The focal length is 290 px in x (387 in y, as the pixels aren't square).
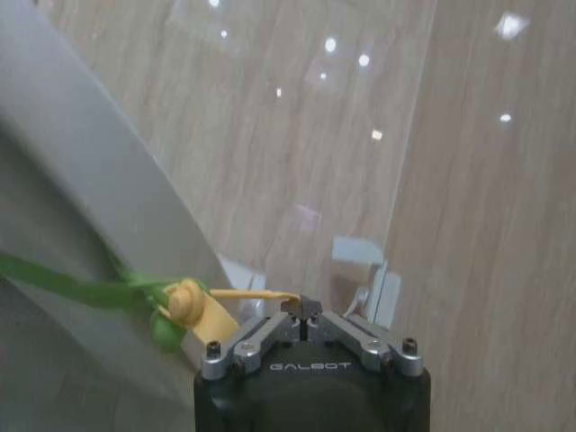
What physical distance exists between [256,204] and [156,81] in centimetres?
35.5

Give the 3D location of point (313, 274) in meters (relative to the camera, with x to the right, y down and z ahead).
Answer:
(0.058, 0.102, 0.743)

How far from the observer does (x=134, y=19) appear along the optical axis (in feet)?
2.468

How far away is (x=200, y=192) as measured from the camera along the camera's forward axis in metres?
0.745

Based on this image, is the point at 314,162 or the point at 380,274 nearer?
the point at 380,274

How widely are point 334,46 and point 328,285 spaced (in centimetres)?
46.5

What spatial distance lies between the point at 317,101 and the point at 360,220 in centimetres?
25.4

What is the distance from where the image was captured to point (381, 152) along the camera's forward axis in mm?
749

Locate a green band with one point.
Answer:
[64, 284]

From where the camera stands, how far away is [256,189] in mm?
746

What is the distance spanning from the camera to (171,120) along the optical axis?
0.750m

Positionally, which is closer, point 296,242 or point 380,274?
point 380,274

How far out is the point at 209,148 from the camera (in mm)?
748

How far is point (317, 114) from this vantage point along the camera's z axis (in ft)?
2.467

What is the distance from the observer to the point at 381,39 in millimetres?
761

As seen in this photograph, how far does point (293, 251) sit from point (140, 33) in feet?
1.900

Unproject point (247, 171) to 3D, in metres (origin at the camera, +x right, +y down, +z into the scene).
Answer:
(-0.112, -0.093, 0.747)
